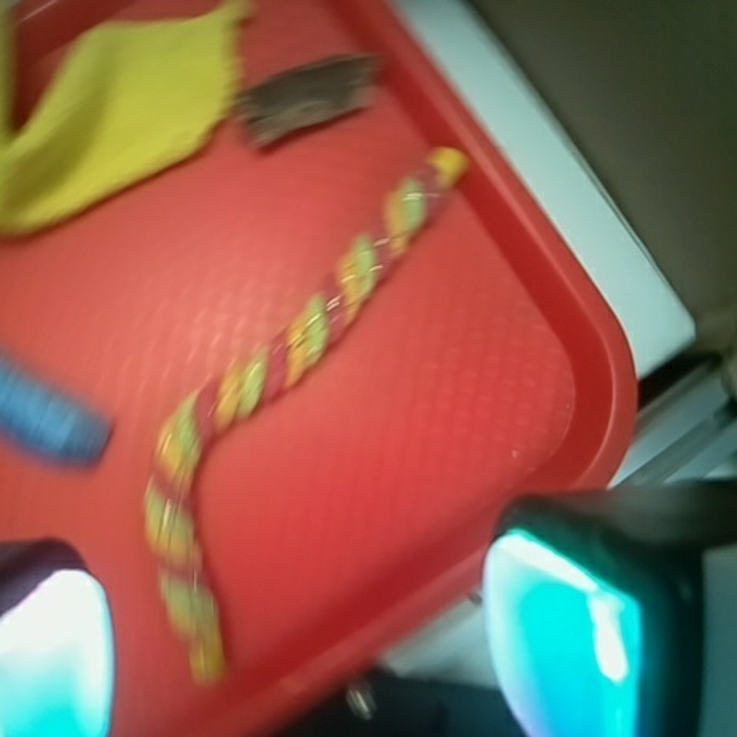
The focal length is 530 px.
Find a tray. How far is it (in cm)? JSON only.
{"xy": [478, 386], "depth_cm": 21.3}
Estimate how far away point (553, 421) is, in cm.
21.1
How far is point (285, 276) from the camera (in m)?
0.217
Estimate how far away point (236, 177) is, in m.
0.222
